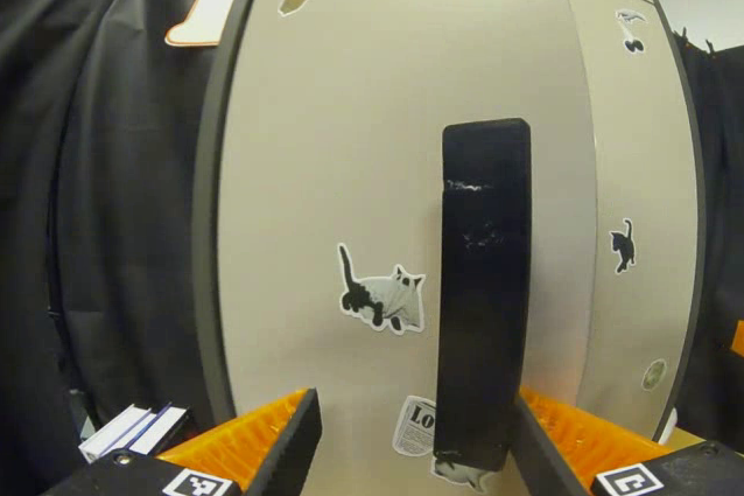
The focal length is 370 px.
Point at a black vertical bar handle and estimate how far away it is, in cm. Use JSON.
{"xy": [488, 146], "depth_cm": 12.0}
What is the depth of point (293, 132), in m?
0.203
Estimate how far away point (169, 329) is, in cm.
56.9
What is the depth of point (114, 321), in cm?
51.0
